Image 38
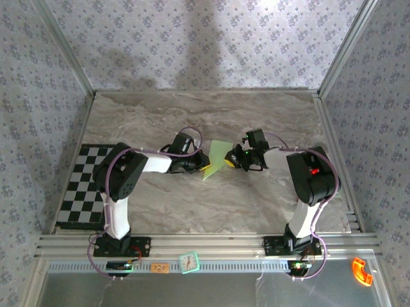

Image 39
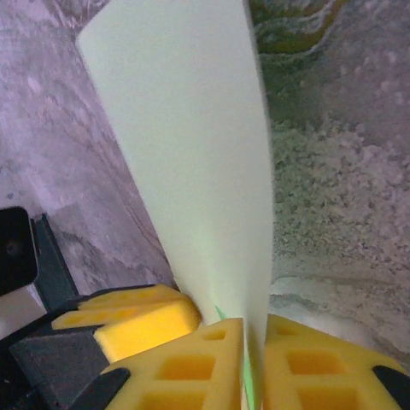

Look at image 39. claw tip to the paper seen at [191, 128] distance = 0.066 meters
